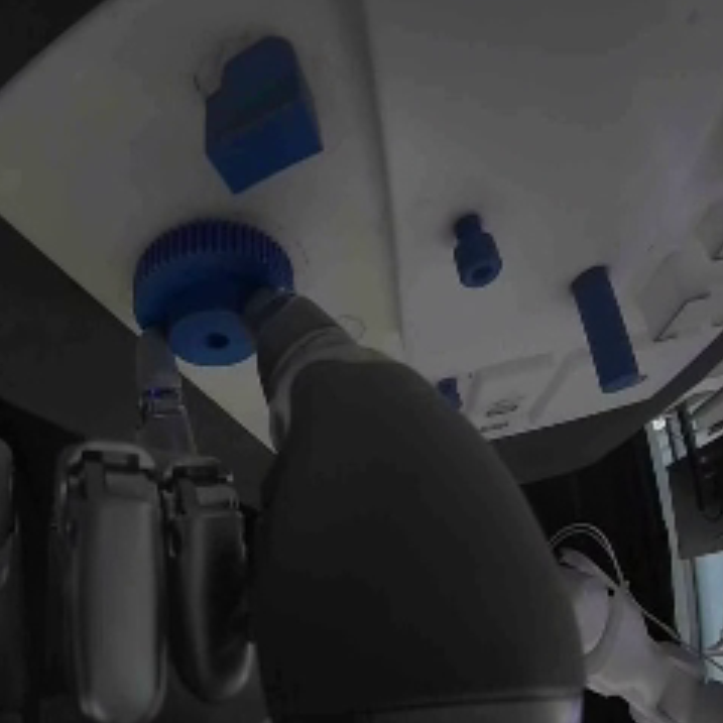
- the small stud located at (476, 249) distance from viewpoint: 4.6 inches
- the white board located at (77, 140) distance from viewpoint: 3.3 inches
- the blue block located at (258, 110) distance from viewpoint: 2.8 inches
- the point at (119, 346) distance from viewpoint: 6.8 inches
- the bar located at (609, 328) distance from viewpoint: 5.8 inches
